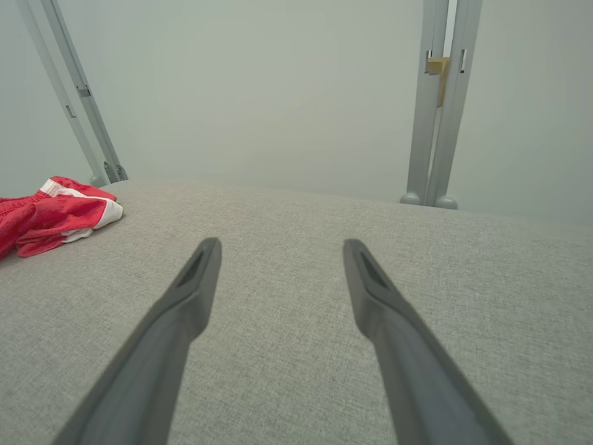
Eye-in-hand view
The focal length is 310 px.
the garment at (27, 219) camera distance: 32.4 centimetres
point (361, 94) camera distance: 59.4 centimetres
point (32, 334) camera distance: 23.5 centimetres
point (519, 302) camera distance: 22.4 centimetres
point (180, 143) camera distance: 85.3 centimetres
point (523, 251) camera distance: 27.7 centimetres
